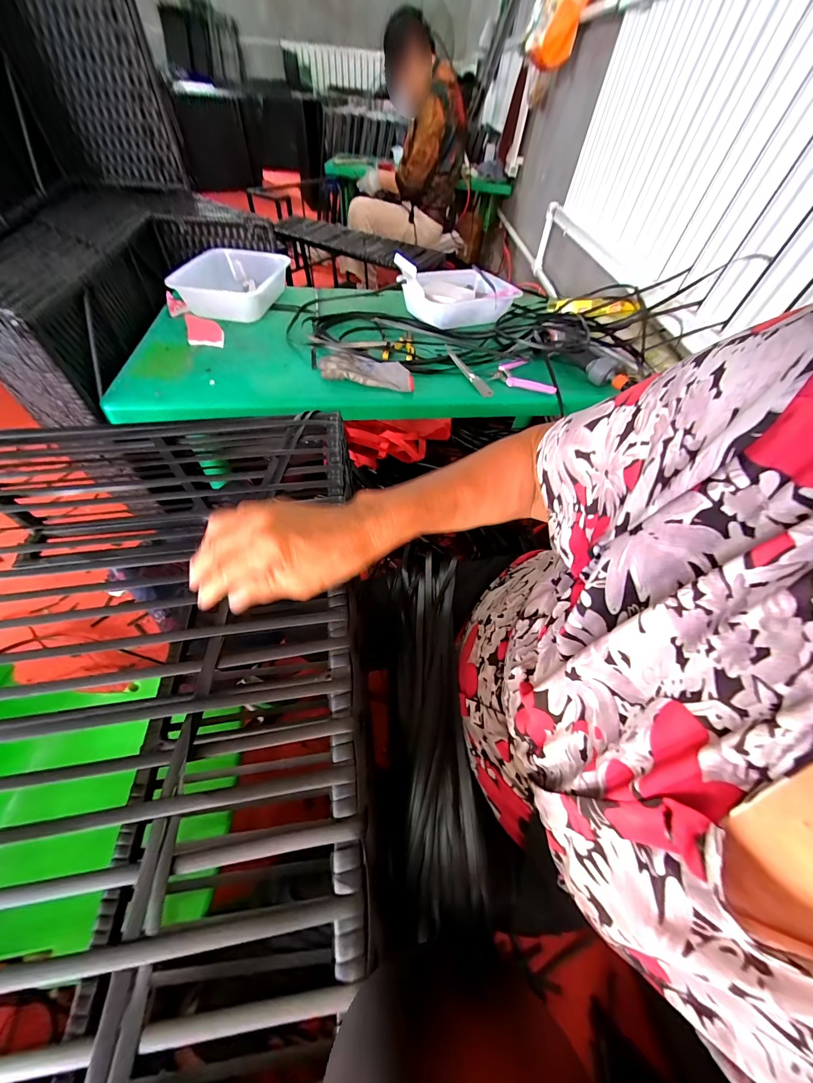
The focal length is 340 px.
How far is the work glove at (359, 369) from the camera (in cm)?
68.8
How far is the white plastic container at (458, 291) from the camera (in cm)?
86.3
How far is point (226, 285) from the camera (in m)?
0.807
